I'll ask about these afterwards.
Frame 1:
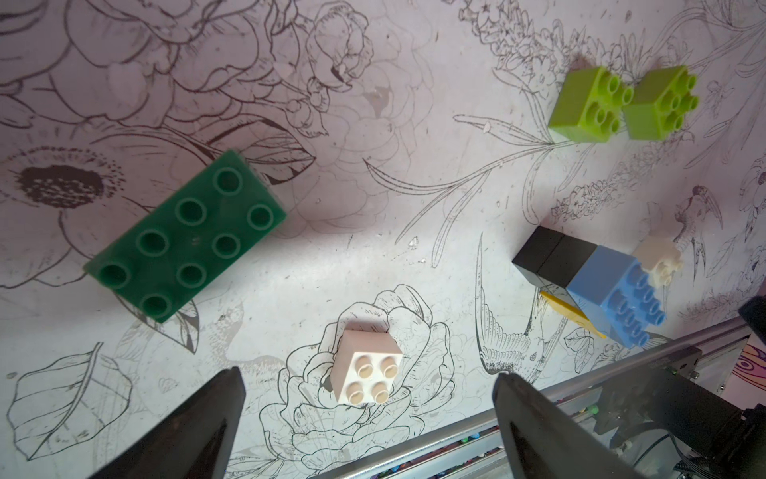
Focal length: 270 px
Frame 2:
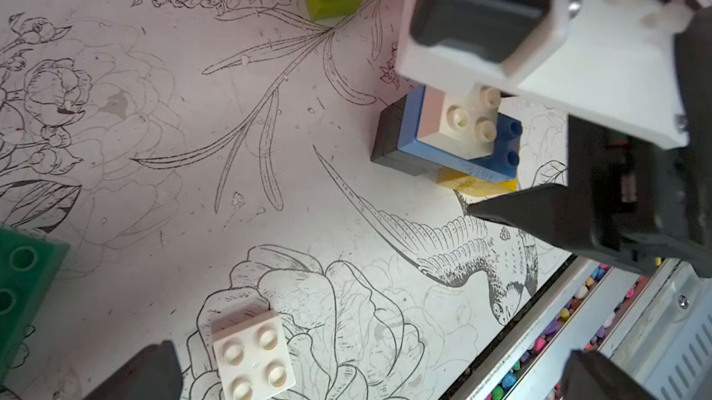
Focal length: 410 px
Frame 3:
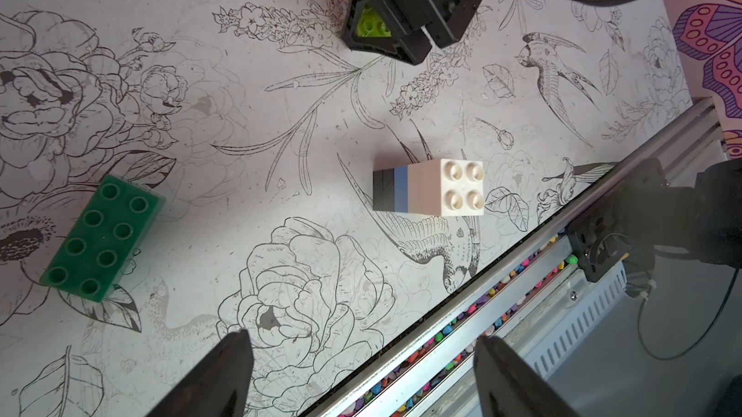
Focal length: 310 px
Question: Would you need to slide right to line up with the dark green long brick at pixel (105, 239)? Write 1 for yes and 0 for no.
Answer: 0

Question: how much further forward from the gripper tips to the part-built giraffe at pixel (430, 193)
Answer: Around 10.1 centimetres forward.

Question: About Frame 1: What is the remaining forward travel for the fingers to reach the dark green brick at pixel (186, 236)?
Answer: 2.4 centimetres ahead.

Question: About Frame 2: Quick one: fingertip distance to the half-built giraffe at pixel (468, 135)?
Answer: About 11.7 centimetres.

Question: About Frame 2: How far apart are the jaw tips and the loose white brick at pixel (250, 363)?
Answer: I estimate 12.1 centimetres.

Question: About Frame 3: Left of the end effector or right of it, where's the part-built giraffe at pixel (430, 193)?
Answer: Right, I think.

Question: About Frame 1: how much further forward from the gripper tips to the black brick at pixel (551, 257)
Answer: Looks like 8.8 centimetres.

